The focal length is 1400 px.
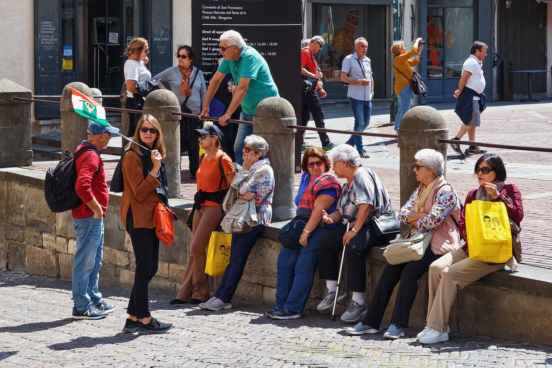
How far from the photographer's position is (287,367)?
964 centimetres

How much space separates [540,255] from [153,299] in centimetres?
536

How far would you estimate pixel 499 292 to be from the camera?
10.4 metres

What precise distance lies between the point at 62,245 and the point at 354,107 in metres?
6.01

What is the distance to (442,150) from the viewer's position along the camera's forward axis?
38.0 ft

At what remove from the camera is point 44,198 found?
19.6 meters

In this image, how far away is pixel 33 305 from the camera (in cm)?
1567

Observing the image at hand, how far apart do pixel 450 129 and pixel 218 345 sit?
55.4 ft

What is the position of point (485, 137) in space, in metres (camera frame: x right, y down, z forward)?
(3.79, -0.84, 25.35)

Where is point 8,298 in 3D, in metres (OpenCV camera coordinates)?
(-3.20, 1.37, 16.78)

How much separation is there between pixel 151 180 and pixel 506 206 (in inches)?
119

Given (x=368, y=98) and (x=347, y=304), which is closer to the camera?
(x=347, y=304)

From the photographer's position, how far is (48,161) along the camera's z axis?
22963 millimetres

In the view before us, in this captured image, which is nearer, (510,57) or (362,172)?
(362,172)

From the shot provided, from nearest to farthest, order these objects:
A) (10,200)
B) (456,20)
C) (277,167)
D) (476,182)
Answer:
(277,167) < (476,182) < (10,200) < (456,20)

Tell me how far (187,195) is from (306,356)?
712cm

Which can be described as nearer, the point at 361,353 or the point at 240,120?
the point at 361,353

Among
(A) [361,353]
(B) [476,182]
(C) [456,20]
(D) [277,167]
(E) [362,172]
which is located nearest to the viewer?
(A) [361,353]

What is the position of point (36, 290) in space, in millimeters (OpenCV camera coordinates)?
(-3030, 1344, 17719)

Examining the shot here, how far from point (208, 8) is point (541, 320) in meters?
8.55

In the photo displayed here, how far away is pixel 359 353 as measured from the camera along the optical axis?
10.1 metres

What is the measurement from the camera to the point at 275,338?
11.2 metres

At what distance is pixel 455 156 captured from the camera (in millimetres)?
22531
